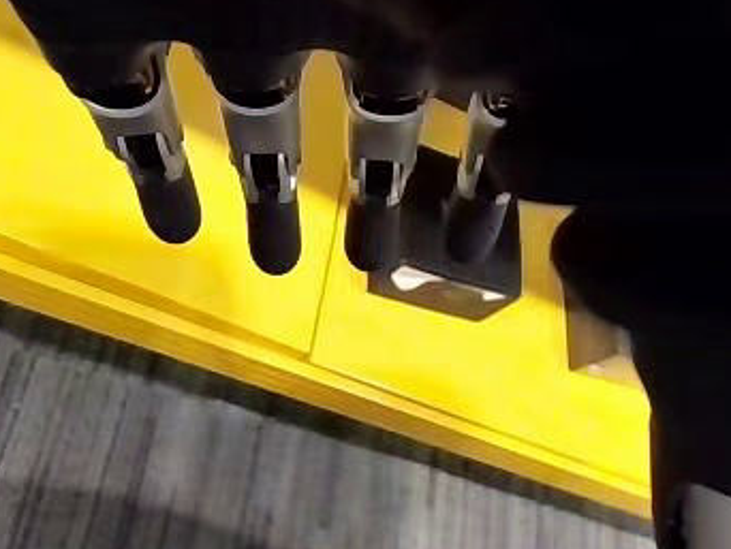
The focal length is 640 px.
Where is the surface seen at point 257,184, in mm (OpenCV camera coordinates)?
(-28, -22, 170)

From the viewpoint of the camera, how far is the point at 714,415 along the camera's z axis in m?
0.064

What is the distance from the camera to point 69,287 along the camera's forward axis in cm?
37.6

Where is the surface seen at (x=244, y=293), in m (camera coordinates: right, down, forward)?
(-0.077, 0.013, 0.416)

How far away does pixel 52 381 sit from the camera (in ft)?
1.807

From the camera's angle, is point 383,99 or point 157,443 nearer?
point 383,99

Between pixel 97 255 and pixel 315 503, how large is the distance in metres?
0.343

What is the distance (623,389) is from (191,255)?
37.9cm

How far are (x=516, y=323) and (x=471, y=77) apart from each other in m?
0.469

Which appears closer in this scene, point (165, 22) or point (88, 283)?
point (165, 22)

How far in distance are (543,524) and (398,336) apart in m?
0.413

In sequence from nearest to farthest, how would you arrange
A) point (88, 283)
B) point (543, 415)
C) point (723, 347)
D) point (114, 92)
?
point (723, 347) → point (114, 92) → point (88, 283) → point (543, 415)

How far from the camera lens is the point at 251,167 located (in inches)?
6.49

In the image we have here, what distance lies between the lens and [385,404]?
0.438 meters

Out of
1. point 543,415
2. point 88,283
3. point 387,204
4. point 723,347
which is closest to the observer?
point 723,347

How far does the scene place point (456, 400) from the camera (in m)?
0.464

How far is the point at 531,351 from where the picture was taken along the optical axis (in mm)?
516

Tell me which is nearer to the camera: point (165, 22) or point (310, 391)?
point (165, 22)

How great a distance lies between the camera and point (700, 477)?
2.81 inches

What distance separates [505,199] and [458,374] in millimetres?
338

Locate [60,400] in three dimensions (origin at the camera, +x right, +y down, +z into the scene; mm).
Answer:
(-256, 107, 548)

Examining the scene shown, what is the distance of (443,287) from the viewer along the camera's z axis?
0.463 metres

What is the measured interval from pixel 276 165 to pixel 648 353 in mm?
114
